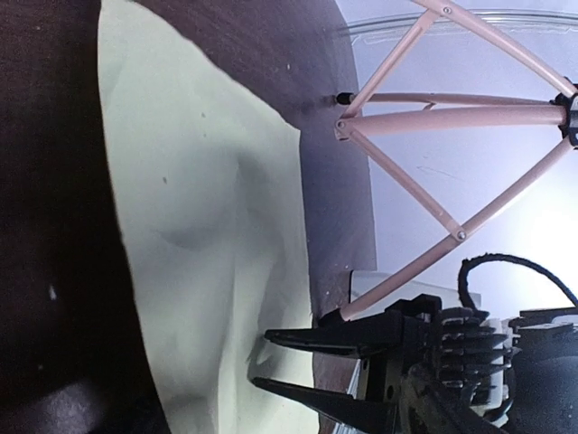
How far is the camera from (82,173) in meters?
0.076

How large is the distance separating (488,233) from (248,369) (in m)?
0.772

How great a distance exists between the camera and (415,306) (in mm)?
173

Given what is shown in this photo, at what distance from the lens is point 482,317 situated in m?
0.089

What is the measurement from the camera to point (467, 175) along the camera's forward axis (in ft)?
2.344

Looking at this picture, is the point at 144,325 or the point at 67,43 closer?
the point at 67,43

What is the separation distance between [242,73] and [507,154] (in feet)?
2.544

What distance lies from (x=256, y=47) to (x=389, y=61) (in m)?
0.107

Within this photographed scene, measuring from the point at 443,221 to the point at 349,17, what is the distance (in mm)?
694

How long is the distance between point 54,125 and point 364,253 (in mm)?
556

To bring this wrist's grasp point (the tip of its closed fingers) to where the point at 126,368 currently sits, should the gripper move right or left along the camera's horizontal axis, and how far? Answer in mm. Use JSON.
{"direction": "left", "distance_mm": 59}

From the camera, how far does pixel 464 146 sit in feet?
2.306

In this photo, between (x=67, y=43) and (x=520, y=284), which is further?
(x=520, y=284)

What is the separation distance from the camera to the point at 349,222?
0.454m

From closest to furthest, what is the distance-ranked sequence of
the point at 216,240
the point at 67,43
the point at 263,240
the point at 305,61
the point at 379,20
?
the point at 67,43, the point at 216,240, the point at 263,240, the point at 305,61, the point at 379,20

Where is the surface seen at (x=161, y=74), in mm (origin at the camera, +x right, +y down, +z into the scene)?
(-56, -63, 107)

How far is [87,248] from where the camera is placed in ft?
0.254

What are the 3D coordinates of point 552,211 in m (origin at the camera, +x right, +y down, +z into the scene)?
(0.696, -0.041, 0.627)

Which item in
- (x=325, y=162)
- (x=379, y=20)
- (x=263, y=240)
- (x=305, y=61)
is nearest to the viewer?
(x=263, y=240)

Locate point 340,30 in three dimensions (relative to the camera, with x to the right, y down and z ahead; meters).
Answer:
(0.093, -0.414, 0.549)

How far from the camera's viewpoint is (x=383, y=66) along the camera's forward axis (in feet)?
0.724

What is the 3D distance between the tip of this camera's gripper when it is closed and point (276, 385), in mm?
73

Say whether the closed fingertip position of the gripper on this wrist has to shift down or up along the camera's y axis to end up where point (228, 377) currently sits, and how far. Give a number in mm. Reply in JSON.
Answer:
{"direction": "down", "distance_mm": 24}

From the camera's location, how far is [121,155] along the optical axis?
0.091 meters

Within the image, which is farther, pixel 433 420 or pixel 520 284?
pixel 520 284

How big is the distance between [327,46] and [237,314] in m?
0.413

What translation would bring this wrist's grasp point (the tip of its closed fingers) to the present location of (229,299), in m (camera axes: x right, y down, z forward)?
(-0.035, -0.016, 0.056)
